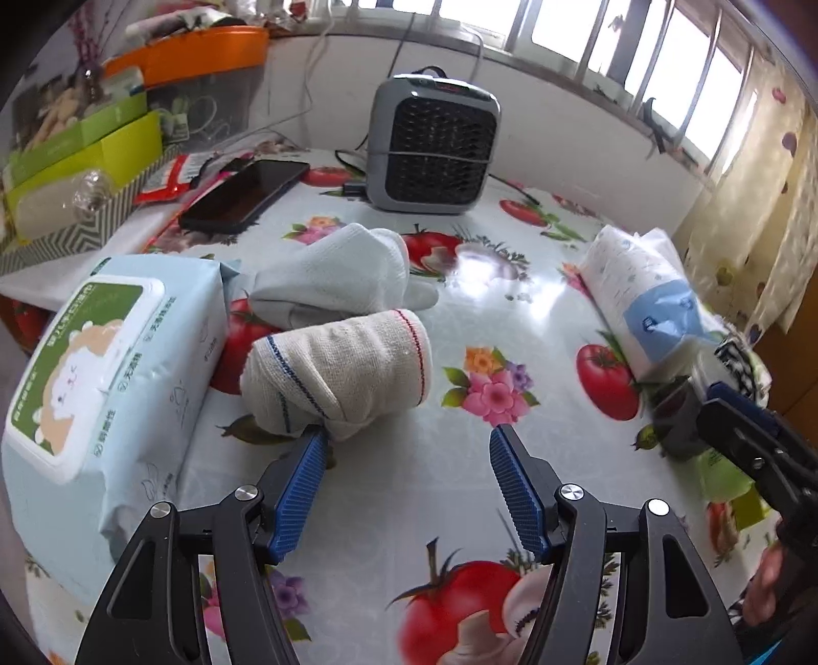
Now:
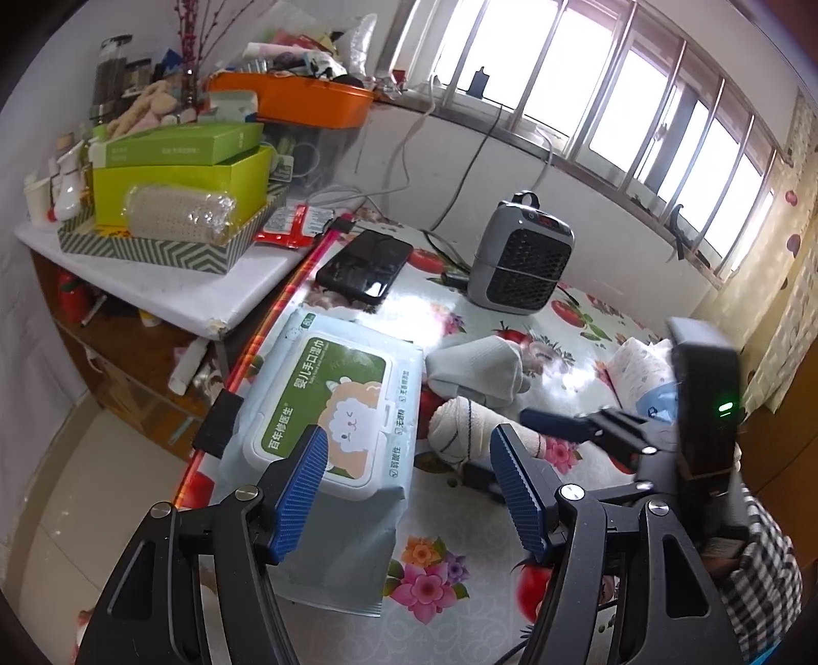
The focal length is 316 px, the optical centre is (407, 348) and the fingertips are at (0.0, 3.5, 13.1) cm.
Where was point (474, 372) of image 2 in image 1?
[310, 278]
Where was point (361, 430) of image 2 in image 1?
[76, 388]
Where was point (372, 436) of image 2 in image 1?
[85, 396]
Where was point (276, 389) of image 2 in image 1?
[38, 352]
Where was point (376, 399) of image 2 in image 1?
[107, 344]
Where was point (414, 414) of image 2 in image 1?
[163, 357]
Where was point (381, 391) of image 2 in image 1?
[118, 331]
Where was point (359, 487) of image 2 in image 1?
[57, 467]
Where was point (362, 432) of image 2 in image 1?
[76, 391]
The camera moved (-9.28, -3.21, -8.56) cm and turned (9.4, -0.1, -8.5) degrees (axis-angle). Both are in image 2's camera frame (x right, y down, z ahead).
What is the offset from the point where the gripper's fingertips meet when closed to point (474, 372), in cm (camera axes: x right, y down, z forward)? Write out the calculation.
Match in image 1: (310, 278)
Lens distortion: small
With the camera's turn undone = (310, 278) rotated by (-9.4, 0.1, 8.5) degrees = (320, 318)
Shift in x = 320 − 474 = -154 px
Pixels from centre = 320 − 407 = -87 px
Depth = (focal length × move right − pixels from centre × move ahead) / shift = (316 × (-9.28) − (-87) × (-8.56)) / (-154) = (-2932.48 − 744.72) / (-154) = -3677.2 / (-154) = 23.9 cm
Right of the camera = (x − centre x) × depth / focal length = (474 − 407) × 23.9 / 316 = 5.1 cm
Down from the camera = (y − centre y) × depth / focal length = (372 − 348) × 23.9 / 316 = 1.8 cm
From the fingertips = (right, down, depth) − fingertips = (5.1, 1.8, 23.9) − (0.0, 3.5, 13.1) = (5.1, -1.7, 10.8) cm
Between the fingers? no
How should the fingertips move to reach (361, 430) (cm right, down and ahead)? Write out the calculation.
Match in image 1: (76, 388)
Lens distortion: too large to triangulate
Depth ≈ 14.6 cm
Right of the camera = (x − centre x) × depth / focal length = (361 − 407) × 14.6 / 316 = -2.1 cm
Down from the camera = (y − centre y) × depth / focal length = (430 − 348) × 14.6 / 316 = 3.8 cm
From the fingertips = (right, down, depth) − fingertips = (-2.1, 3.8, 14.6) − (0.0, 3.5, 13.1) = (-2.1, 0.3, 1.5) cm
Between the fingers? maybe
